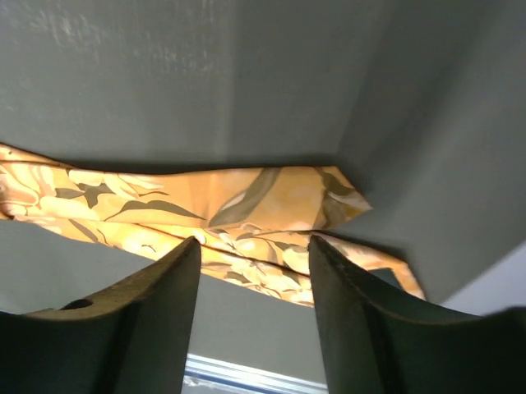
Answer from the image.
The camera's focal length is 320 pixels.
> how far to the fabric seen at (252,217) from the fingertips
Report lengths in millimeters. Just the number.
17
